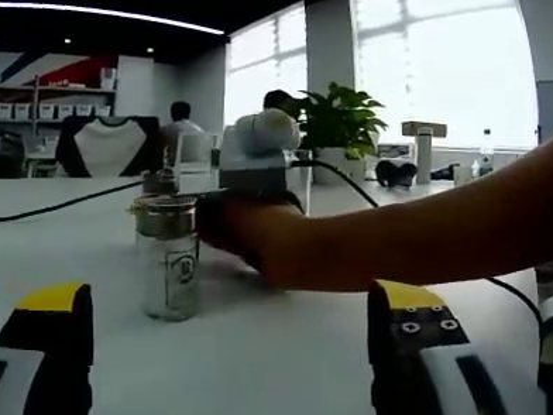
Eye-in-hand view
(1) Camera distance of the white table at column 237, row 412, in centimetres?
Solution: 12.1
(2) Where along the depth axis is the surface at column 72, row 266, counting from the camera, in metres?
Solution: 0.250
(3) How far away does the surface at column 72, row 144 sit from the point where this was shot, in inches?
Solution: 38.6
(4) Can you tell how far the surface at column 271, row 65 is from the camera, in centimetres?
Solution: 346.9
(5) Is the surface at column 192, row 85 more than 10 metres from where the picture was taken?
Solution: No
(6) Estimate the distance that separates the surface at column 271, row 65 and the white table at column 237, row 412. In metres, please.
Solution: 3.843
